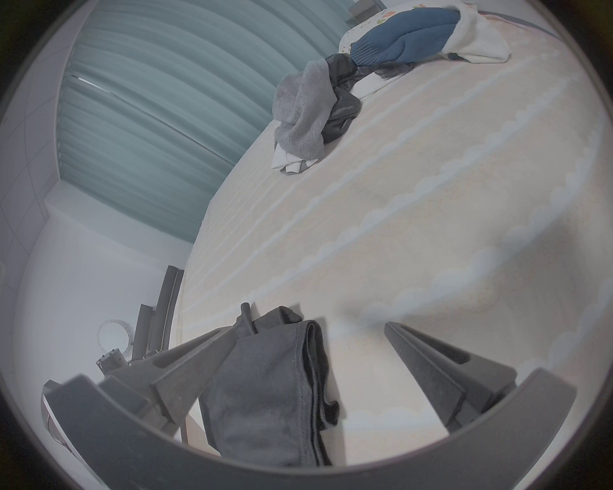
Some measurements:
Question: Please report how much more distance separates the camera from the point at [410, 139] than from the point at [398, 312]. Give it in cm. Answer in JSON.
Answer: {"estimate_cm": 4.0}

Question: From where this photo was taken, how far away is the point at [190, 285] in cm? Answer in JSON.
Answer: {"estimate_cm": 65.6}

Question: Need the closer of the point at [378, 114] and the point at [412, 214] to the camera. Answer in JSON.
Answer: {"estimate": "point at [412, 214]"}

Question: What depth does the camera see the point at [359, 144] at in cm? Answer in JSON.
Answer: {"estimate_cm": 20.0}

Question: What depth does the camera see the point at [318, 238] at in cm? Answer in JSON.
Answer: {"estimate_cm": 18.9}

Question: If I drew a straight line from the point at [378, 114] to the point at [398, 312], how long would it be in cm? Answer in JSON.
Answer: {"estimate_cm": 26.5}

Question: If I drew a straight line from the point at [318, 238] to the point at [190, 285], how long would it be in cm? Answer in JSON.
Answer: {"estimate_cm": 74.4}

